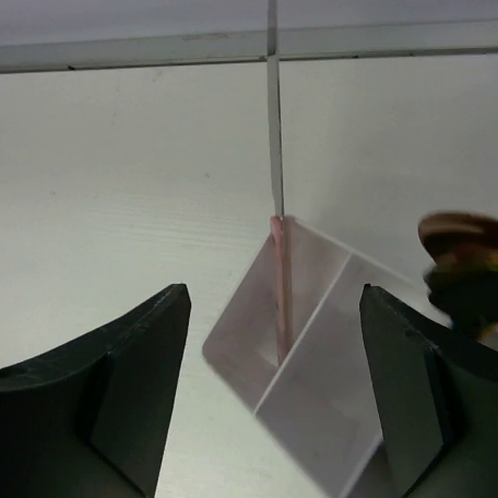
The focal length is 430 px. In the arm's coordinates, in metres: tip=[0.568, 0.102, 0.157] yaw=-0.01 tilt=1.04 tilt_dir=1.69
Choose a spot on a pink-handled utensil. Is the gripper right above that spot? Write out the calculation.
Pink-handled utensil: at (280, 291)
Where the gripper would land: (309, 298)
Offset right in the image ≈ -0.018 m
Offset up in the image ≈ 0.005 m
Image right, in the arm's axes = (cos(yaw), sin(yaw)) = (cos(-0.01), sin(-0.01)) = (1.000, -0.010)
Image up, in the arm's axes = (-sin(yaw), cos(yaw)) = (0.010, 1.000)
Move = offset right × image right + offset up × image up = -0.018 × (1.000, -0.010) + 0.005 × (0.010, 1.000) = (-0.018, 0.005) m
Target = tip + move = (0.568, 0.102) + (-0.018, 0.005) = (0.550, 0.107) m
Distance to move = √((-0.018)² + 0.005²) = 0.019 m
Lined up (within 0.02 m)? 0.019 < 0.02, so yes
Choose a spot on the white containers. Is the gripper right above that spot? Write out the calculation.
White containers: at (331, 394)
Where the gripper would land: (309, 298)
Offset right in the image ≈ 0.012 m
Offset up in the image ≈ -0.044 m
Image right, in the arm's axes = (cos(yaw), sin(yaw)) = (cos(-0.01), sin(-0.01)) = (1.000, -0.010)
Image up, in the arm's axes = (-sin(yaw), cos(yaw)) = (0.010, 1.000)
Move = offset right × image right + offset up × image up = 0.012 × (1.000, -0.010) + (-0.044) × (0.010, 1.000) = (0.012, -0.044) m
Target = tip + move = (0.568, 0.102) + (0.012, -0.044) = (0.580, 0.058) m
Distance to move = √(0.012² + (-0.044)²) = 0.046 m
Lined up (within 0.02 m)? 0.046 ≥ 0.02, so no
